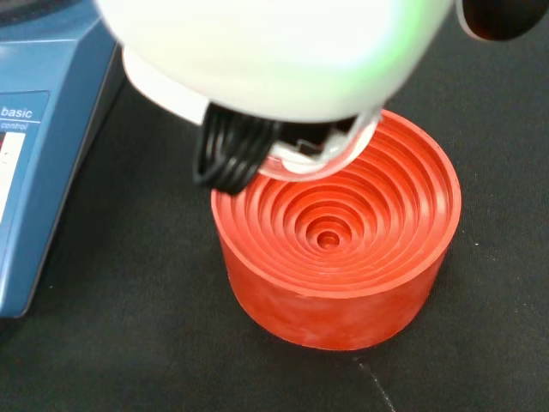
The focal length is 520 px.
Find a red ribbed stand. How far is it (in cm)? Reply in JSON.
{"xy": [334, 257], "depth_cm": 21.4}
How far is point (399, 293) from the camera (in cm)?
18.2
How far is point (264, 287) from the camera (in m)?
0.19
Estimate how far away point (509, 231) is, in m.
0.24
